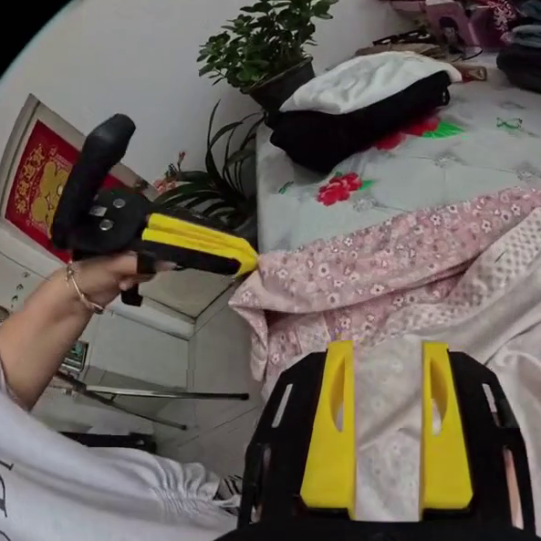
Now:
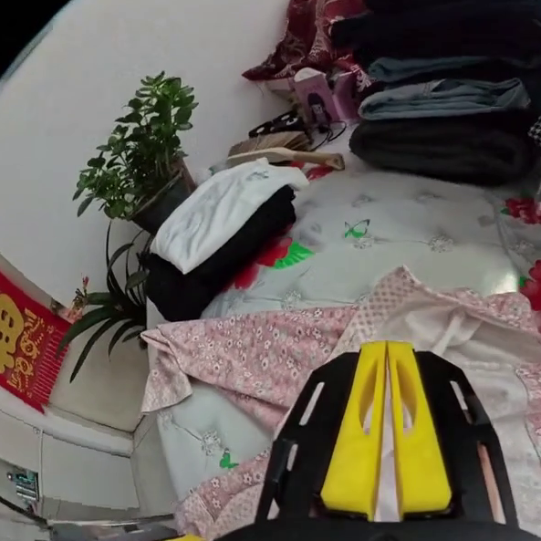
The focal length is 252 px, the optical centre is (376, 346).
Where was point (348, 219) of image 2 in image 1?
[499, 115]
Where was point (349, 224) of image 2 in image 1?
[502, 119]
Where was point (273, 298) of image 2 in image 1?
[424, 157]
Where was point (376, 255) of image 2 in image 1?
[532, 146]
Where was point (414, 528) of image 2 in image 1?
on the gripper
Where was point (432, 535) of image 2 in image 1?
on the gripper
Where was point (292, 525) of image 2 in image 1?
on the gripper
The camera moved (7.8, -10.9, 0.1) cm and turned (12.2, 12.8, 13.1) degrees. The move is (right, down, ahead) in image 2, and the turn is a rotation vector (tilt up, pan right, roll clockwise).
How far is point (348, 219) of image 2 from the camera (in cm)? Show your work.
In image 1: (499, 115)
Lens distortion: too large to triangulate
Depth by eye ≈ 33.2 cm
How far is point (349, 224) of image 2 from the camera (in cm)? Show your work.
In image 1: (502, 119)
Lens distortion: too large to triangulate
Depth by eye ≈ 32.6 cm
